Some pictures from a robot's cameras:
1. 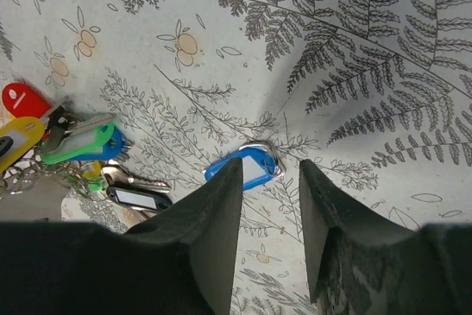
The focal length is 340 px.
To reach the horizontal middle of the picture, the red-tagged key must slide right.
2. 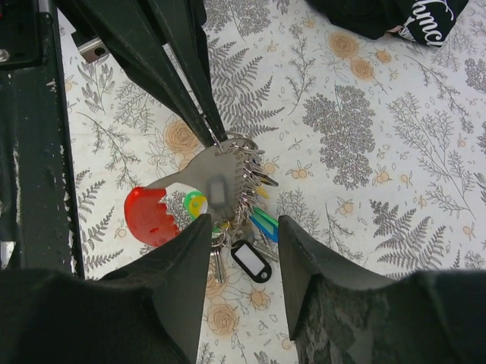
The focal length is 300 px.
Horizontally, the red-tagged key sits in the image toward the left.
